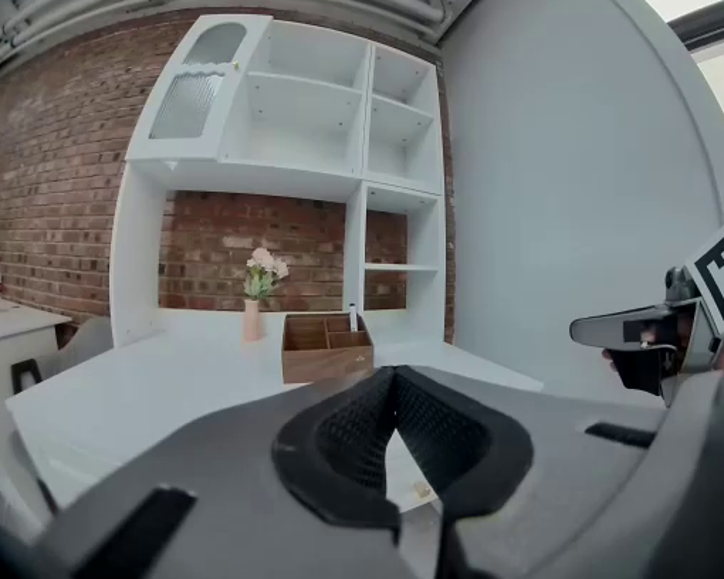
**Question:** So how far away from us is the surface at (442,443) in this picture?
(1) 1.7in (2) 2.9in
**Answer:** 2

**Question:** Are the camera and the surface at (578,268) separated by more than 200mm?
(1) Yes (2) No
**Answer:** 1

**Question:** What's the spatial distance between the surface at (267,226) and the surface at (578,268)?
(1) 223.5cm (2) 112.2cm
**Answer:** 2

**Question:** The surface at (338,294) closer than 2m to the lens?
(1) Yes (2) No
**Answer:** 1

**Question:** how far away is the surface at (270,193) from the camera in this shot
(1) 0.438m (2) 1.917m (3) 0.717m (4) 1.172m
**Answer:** 3

